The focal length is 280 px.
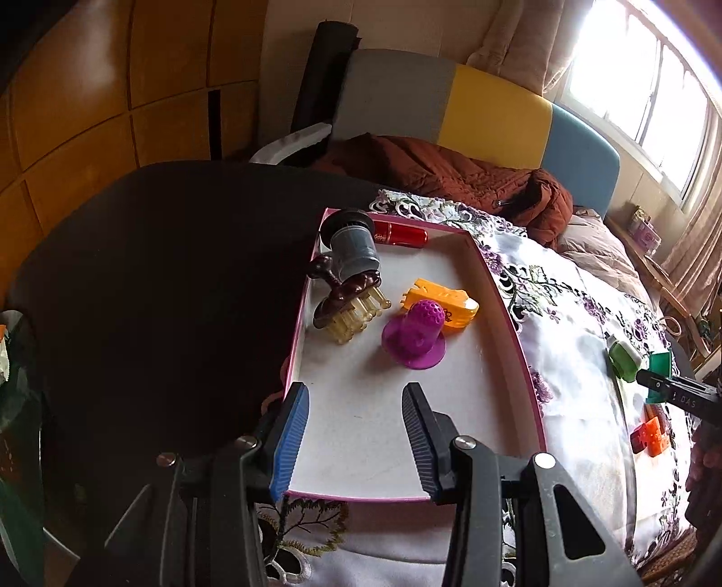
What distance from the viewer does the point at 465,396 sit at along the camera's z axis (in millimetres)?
208

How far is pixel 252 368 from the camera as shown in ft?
0.671

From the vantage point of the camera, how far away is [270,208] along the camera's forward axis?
1.187ft

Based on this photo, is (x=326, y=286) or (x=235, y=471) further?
(x=326, y=286)

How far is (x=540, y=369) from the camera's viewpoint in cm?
23.6

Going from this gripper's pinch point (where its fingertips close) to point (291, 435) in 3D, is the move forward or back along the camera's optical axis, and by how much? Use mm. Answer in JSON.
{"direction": "back", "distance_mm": 46}

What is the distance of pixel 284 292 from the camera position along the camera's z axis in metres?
0.259

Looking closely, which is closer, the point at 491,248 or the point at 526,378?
the point at 526,378

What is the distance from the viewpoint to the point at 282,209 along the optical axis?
36.2 centimetres

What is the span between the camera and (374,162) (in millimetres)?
670

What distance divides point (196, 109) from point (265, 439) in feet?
3.733

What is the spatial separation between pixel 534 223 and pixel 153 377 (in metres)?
0.802

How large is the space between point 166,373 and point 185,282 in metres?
0.108

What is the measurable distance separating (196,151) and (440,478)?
1184 millimetres

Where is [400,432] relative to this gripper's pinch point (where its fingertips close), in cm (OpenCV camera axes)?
(3.2, 4.8, 5.3)

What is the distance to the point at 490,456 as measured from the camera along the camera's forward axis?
0.215 ft

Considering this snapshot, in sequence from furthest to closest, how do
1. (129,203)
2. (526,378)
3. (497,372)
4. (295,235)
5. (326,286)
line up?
(129,203)
(295,235)
(326,286)
(497,372)
(526,378)

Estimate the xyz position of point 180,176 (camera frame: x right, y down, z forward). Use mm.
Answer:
(-351, -280, 428)

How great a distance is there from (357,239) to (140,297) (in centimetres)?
23.8

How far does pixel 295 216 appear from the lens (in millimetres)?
351

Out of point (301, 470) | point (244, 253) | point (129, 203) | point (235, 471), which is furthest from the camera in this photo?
point (129, 203)

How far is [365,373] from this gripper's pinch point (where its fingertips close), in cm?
8.2

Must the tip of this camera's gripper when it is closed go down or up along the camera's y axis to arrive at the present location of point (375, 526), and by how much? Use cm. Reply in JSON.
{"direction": "down", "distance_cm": 9.8}

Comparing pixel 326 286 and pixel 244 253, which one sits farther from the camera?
pixel 244 253

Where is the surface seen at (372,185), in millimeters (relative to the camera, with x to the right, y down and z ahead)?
(31, -230, 453)

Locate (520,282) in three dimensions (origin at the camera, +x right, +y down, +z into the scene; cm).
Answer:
(22.5, -4.5, 32.9)

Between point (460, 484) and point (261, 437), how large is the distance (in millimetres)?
61
